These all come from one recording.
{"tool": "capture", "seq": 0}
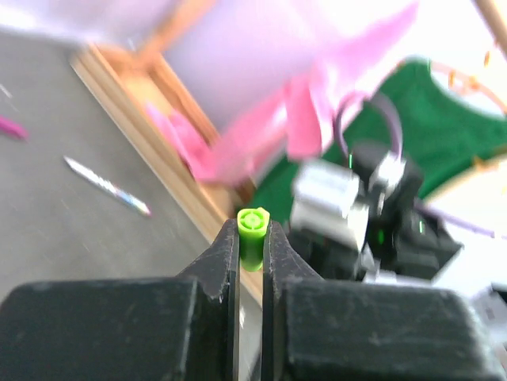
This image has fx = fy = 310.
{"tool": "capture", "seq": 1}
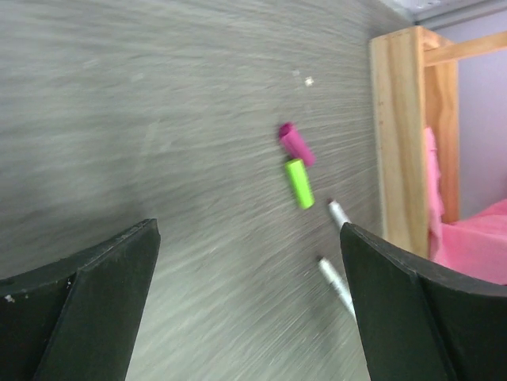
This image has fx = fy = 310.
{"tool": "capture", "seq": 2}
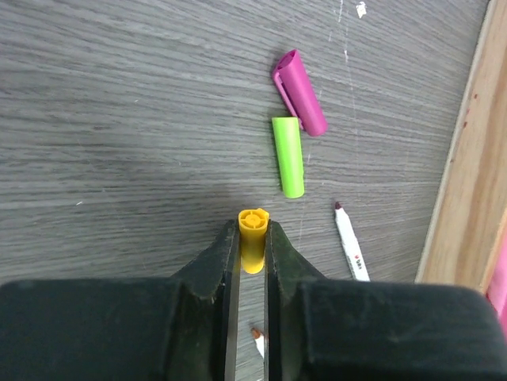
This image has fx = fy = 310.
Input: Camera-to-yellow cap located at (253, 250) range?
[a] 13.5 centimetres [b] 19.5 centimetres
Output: a
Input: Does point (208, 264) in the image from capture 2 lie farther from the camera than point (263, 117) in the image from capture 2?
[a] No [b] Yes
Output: a
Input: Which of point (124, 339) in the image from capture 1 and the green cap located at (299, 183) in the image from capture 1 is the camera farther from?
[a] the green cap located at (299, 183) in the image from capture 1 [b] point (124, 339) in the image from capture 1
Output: a
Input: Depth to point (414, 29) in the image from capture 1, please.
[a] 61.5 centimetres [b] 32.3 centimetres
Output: b
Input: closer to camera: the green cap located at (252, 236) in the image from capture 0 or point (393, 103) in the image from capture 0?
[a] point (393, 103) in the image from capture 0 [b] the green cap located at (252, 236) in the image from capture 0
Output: b
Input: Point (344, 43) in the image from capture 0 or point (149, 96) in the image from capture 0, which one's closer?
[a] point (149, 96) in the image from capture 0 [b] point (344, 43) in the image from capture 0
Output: b
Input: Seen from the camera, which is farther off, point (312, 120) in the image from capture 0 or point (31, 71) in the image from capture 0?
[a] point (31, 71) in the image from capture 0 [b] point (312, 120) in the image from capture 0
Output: a
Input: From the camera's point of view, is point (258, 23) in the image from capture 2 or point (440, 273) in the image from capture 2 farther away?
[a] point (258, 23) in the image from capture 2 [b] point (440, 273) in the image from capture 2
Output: b
